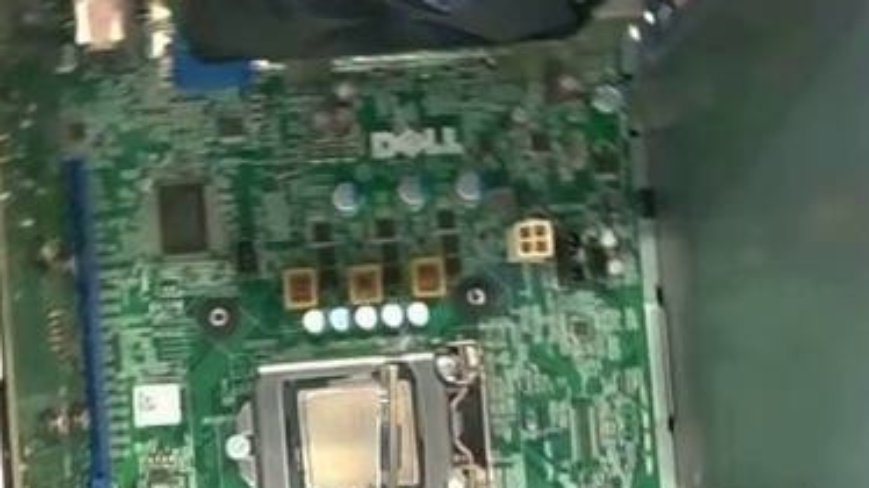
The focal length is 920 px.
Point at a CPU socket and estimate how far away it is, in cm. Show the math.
Location: (312, 421)
Edges: (254, 445), (486, 428)
Apparent span = √((486 − 254)² + (445 − 428)²) = 233 px
Actual span ≈ 6.7 cm
Depth = focal length × actual span / apparent span = 920 × 6.7 / 233 = 26.5 cm
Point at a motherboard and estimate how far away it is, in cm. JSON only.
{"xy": [110, 282], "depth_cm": 26.6}
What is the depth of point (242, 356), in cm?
26.7
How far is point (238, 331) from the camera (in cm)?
26.7
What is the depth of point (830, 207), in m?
0.19
